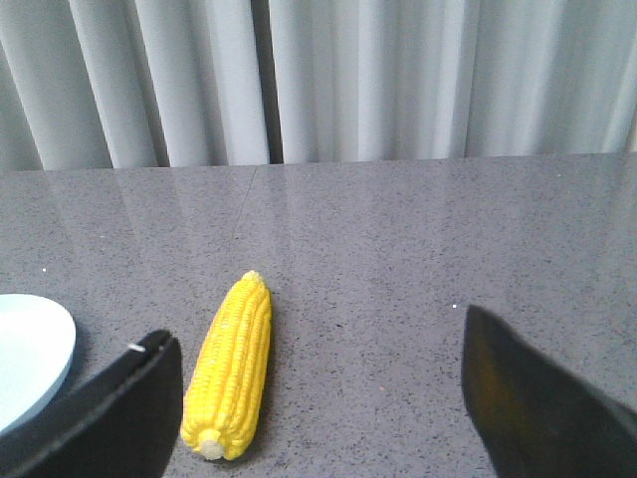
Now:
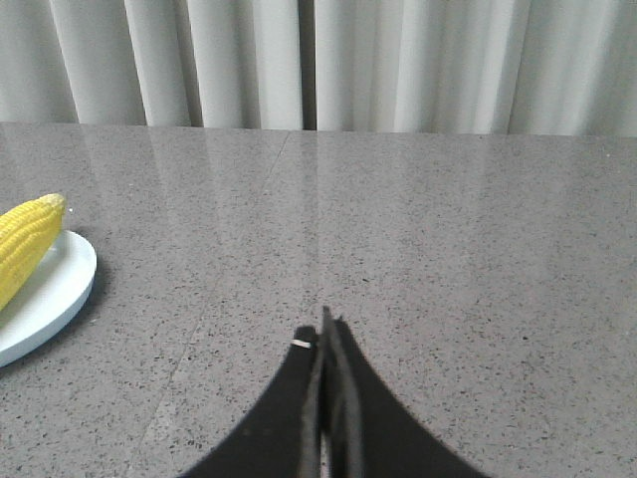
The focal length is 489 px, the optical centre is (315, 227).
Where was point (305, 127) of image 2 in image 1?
[271, 162]
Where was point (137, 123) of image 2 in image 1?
[104, 167]
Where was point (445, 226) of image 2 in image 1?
[411, 261]
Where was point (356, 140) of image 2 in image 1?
[322, 172]
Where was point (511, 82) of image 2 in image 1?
[464, 108]
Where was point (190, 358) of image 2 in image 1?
hidden
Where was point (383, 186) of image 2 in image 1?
[351, 222]
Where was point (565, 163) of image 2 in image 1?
[520, 186]
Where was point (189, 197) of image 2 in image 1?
[162, 247]
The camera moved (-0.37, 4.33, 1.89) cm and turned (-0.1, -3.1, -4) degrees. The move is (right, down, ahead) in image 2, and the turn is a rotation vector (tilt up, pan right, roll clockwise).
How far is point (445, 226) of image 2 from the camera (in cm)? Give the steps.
In image 1: (411, 261)
Lens distortion: small
Without the rotation = (411, 261) rotated by (0.1, 3.1, 4) degrees = (436, 268)
Parallax in y = 268 - 226 = 42 px
Pixels from centre = 268 - 227 = 41 px
Depth = (focal length * move down - pixels from centre * move ahead) / parallax = (489 * 4.33 - 41 * 1.89) / 42 = (2117.37 - 77.49) / 42 = 2039.88 / 42 = 48.6 cm
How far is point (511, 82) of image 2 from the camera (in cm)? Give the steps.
In image 1: (464, 108)
Lens distortion: small
Without the rotation = (464, 108) rotated by (0.1, 3.1, 4) degrees = (502, 117)
Parallax in y = 117 - 82 = 35 px
Pixels from centre = 117 - 227 = -110 px
Depth = (focal length * move down - pixels from centre * move ahead) / parallax = (489 * 4.33 - (-110) * 1.89) / 35 = (2117.37 - (-207.9)) / 35 = 2325.27 / 35 = 66.4 cm
